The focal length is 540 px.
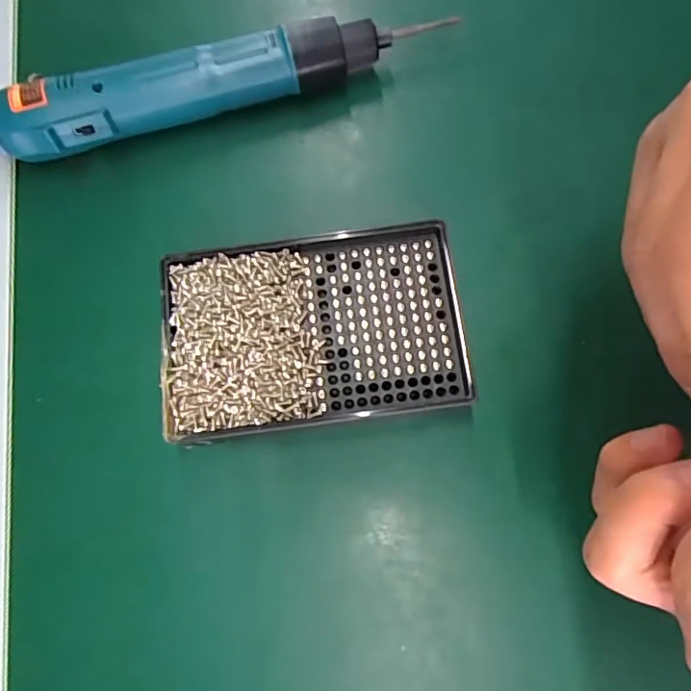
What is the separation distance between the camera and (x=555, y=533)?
0.787 ft

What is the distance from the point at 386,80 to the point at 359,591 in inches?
10.55

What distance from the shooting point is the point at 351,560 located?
0.246m

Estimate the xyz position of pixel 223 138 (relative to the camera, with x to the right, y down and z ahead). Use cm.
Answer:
(-6.6, -11.3, 29.1)

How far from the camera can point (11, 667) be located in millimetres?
235

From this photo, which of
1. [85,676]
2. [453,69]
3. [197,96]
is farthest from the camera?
[453,69]

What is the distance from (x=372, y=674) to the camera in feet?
0.770

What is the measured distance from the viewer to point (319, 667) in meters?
0.238

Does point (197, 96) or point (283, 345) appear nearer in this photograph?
point (283, 345)

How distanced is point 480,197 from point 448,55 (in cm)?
8.7

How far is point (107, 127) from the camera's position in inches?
10.61

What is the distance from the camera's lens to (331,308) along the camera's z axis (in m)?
0.257

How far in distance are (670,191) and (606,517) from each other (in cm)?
9.1

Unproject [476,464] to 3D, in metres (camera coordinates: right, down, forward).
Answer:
(0.062, 0.056, 0.254)

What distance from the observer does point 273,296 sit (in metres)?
0.253

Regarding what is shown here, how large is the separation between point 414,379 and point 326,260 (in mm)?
72

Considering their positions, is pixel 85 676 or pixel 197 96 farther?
pixel 197 96

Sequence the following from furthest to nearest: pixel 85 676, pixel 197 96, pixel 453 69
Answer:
pixel 453 69 > pixel 197 96 > pixel 85 676

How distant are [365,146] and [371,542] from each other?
0.684 ft

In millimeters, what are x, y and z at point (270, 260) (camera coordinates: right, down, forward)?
(-36, -41, 257)

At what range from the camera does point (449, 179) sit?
29.7 centimetres

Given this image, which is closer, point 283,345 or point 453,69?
point 283,345

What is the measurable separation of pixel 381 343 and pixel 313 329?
0.108 ft
